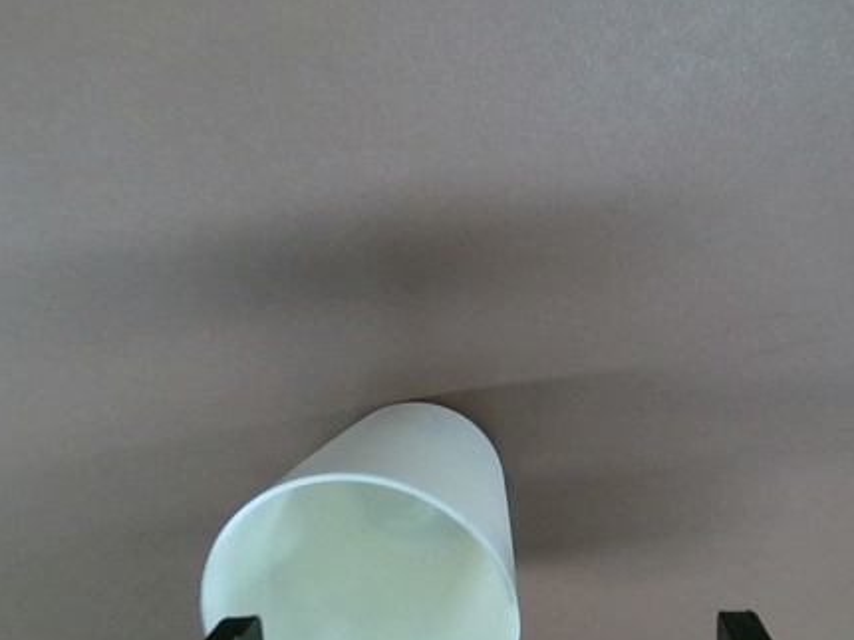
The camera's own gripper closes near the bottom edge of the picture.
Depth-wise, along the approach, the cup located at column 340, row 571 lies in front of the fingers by 6.0 centimeters.
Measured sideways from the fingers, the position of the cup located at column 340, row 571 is 4.7 centimeters left.
